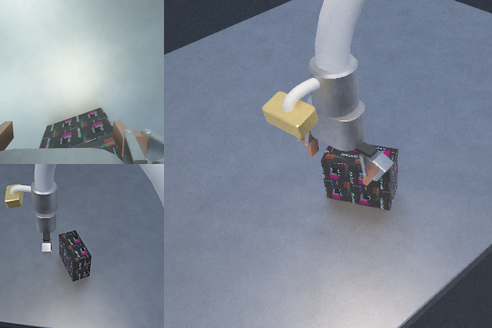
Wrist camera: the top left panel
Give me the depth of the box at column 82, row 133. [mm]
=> 211 millimetres
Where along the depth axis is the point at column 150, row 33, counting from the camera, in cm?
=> 26.4 centimetres
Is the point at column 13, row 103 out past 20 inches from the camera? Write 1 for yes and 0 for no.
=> 0
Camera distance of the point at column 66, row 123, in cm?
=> 26.0 centimetres
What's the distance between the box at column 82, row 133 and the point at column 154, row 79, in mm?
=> 176 millimetres
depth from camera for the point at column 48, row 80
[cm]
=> 26.4 centimetres
